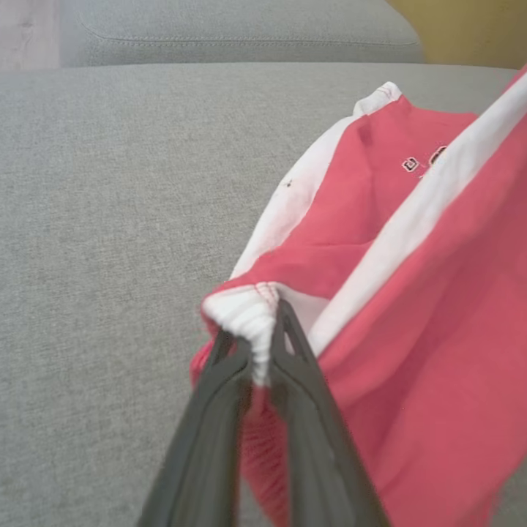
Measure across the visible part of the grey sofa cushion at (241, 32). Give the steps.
True size ≈ 53.6 cm
Edges: (61, 32), (414, 32)
Apparent size = 414 - 61 = 353 px
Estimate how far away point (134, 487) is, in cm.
13.0
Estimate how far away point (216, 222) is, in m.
0.201
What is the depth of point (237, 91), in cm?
29.5
